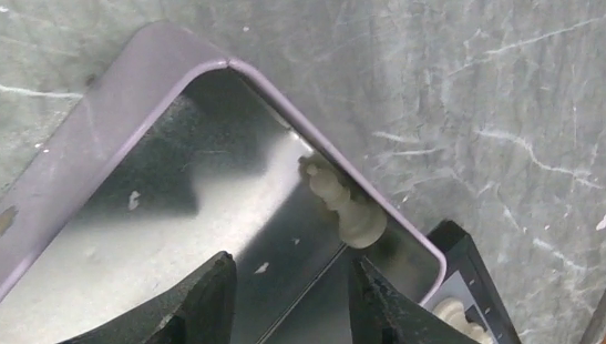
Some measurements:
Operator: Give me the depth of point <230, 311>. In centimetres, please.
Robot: About 14.6 cm from the camera.
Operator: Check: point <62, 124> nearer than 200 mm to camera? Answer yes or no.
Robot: yes
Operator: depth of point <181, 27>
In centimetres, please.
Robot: About 13.9 cm.
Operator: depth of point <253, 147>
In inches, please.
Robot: I'd say 6.4 in.
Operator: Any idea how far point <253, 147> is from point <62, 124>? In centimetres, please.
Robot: 5.8 cm
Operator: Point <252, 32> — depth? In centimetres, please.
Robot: That's 15.0 cm.
